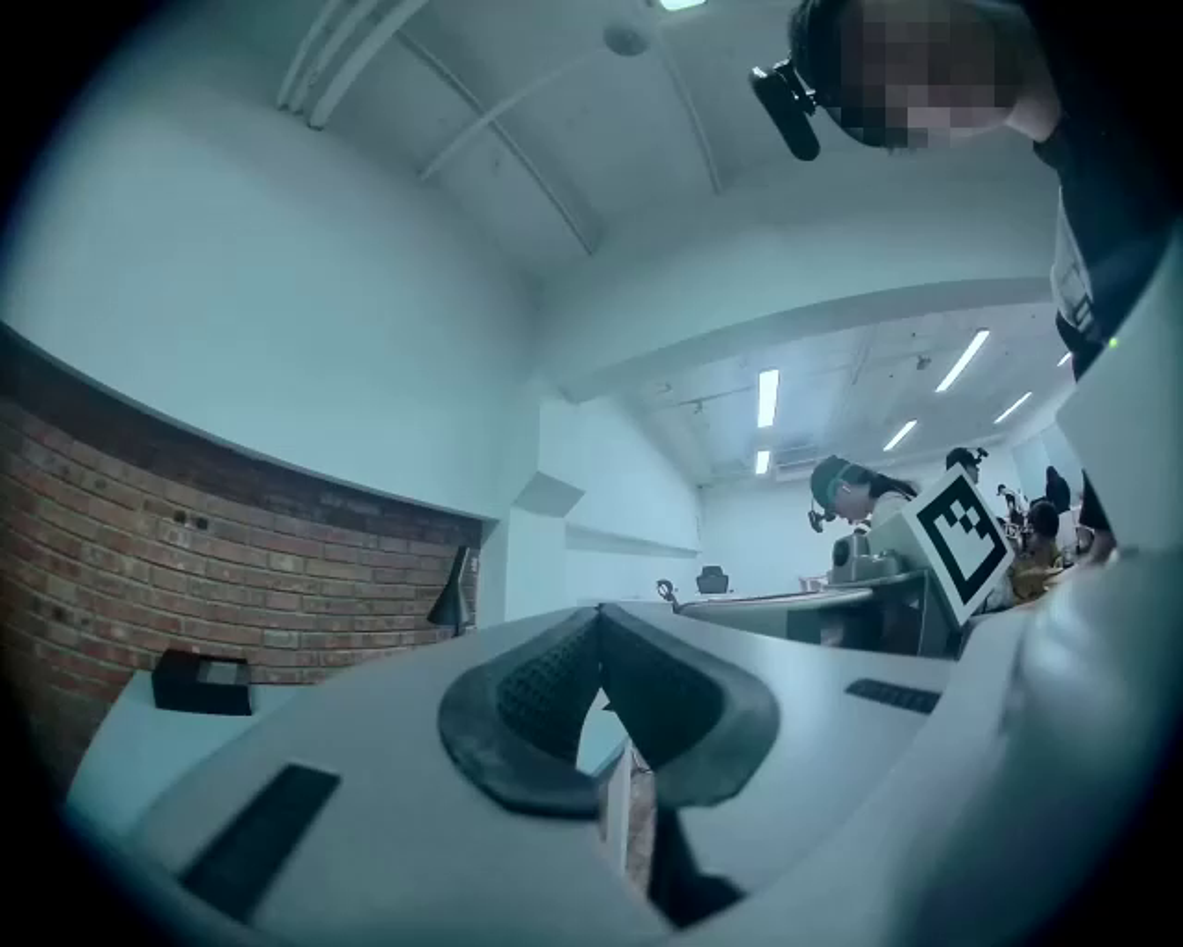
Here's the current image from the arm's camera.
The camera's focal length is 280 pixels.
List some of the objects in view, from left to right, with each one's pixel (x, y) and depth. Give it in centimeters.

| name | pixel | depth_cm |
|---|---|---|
| black desk lamp | [450, 609] | 77.0 |
| black office chair | [712, 579] | 385.2 |

